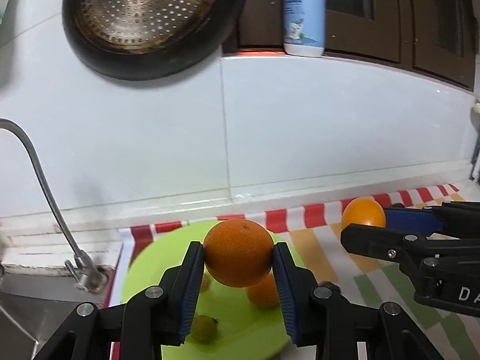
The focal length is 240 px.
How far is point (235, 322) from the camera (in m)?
0.221
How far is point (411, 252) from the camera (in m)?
0.092
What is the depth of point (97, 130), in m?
0.271
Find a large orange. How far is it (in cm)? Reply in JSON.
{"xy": [237, 245], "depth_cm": 11.3}
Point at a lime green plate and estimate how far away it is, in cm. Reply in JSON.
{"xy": [250, 334], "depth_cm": 20.5}
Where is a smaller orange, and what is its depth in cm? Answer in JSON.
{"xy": [361, 211], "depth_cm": 14.1}
